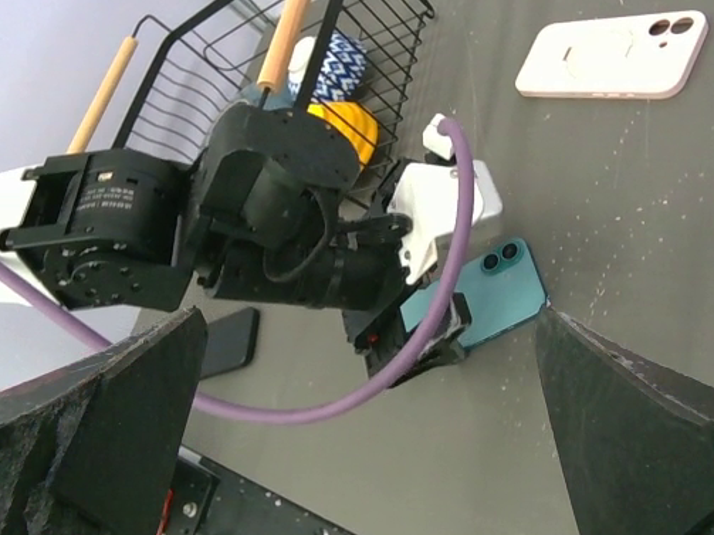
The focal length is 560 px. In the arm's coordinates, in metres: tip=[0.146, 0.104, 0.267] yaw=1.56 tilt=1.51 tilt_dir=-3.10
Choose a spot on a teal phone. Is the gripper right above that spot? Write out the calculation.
Teal phone: pixel (501, 287)
Spot straight below the gripper: (663, 485)
Gap right in the picture ≈ -0.077 m
Gap up in the picture ≈ 0.156 m
Picture right, in the arm's axes = (cos(yaw), sin(yaw)) = (cos(1.56), sin(1.56)) = (0.011, 1.000)
Picture up, in the arm's axes = (-sin(yaw), cos(yaw)) = (-1.000, 0.011)
Move = gap right × picture right + gap up × picture up = -0.077 × (0.011, 1.000) + 0.156 × (-1.000, 0.011) = (-0.157, -0.075) m
New position = tip + move = (0.146, 0.104) + (-0.157, -0.075) = (-0.011, 0.029) m
Distance to move = √((-0.157)² + (-0.075)²) = 0.174 m
Lined up (within 0.02 m)? 0.174 ≥ 0.02, so no
